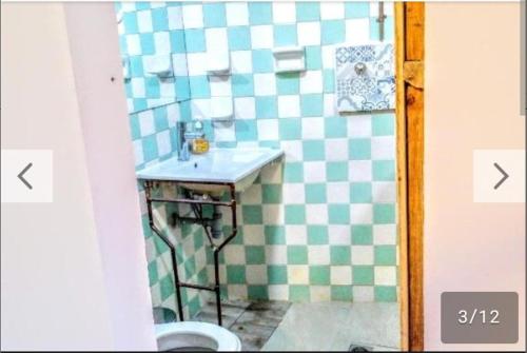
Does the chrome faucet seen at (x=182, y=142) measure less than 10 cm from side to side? Yes
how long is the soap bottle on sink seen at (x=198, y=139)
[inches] Roughly 6.5 in at its longest.
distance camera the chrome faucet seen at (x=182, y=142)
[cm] About 392.7 cm.
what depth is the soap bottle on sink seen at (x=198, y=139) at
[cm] I'd estimate 397.1 cm.
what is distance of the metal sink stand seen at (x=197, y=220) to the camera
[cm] Its depth is about 390.7 cm.
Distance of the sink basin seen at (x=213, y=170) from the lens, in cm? The depth is 373.4 cm.
